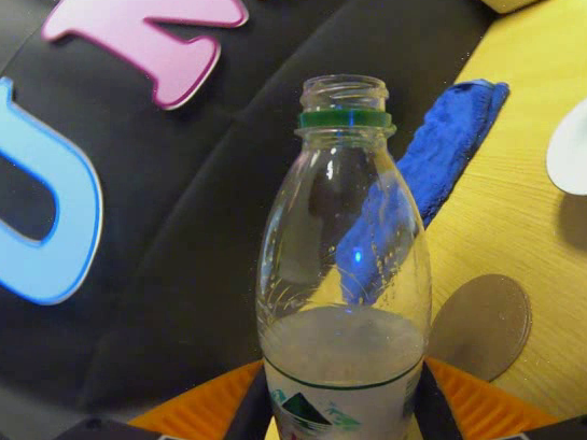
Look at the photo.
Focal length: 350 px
point 537,82 distance to camera:
30.0 cm.
point 100,246 to point 537,82 dist:
61.9 cm.
camera depth of point 400,150:
49.2 cm.
estimated depth of point 100,246:
43.3 cm.
depth of point 475,167:
34.5 cm.
